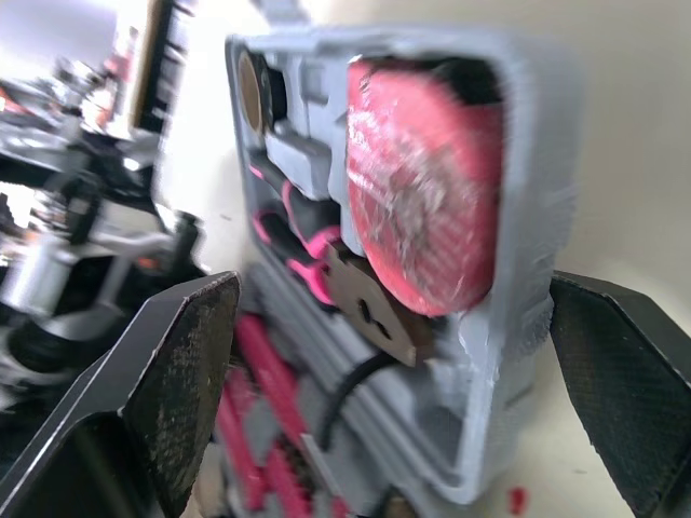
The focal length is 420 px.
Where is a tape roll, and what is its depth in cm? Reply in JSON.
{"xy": [252, 93], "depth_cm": 18.9}
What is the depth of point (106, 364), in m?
0.060
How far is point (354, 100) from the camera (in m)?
0.100
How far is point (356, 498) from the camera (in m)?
0.161
